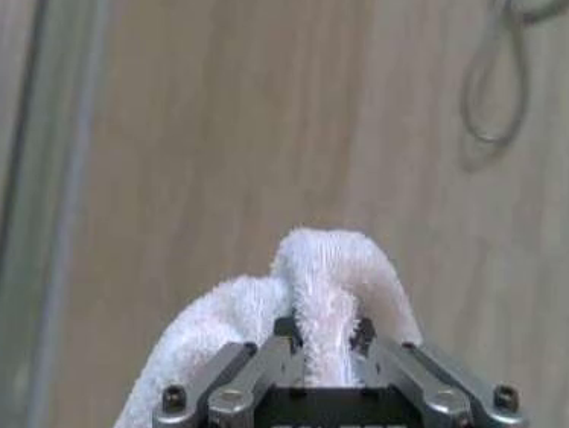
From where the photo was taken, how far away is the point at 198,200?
1.01 m

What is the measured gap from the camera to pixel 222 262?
1052 mm

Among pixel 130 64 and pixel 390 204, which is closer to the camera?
pixel 130 64

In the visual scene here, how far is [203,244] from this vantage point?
1026 mm

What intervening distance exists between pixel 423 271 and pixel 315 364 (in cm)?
87.5

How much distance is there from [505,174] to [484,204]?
5.8cm

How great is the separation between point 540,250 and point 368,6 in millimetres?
602

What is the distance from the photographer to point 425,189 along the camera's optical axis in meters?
1.03

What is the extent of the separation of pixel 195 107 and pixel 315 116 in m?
0.29

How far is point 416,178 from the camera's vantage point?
1049 mm

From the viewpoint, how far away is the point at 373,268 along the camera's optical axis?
7.94 inches

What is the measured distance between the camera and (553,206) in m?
0.83

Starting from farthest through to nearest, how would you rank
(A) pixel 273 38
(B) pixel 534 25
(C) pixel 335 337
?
(A) pixel 273 38 → (B) pixel 534 25 → (C) pixel 335 337

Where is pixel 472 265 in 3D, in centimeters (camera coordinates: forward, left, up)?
(92.6, -35.6, -7.2)

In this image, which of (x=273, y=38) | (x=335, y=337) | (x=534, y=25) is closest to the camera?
(x=335, y=337)

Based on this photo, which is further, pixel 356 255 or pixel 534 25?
pixel 534 25

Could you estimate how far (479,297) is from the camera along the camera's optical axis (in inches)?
35.61

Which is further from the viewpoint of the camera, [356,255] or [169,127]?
[169,127]

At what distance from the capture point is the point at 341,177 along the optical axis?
119.5 cm

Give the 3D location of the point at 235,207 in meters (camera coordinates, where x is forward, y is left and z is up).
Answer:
(1.055, 0.103, 0.011)

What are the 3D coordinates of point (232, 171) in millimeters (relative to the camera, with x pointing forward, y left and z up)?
(1042, 109, 68)

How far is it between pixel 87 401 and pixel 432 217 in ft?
2.35

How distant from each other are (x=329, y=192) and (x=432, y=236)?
27.6cm
